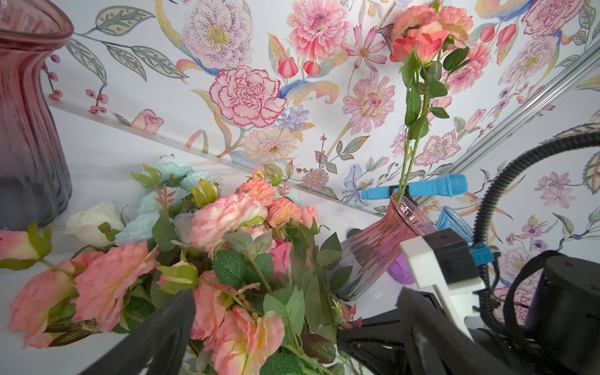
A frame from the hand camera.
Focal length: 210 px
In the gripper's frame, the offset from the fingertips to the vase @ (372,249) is 5.3 inches to the right, 7.2 inches down and 8.9 inches forward.
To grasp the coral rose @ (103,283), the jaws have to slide left.
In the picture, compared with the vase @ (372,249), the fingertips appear lower.
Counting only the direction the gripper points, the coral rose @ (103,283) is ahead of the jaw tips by 2.5 inches.
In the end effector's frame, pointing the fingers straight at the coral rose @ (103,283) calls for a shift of 6.6 inches to the left and 2.6 inches down.
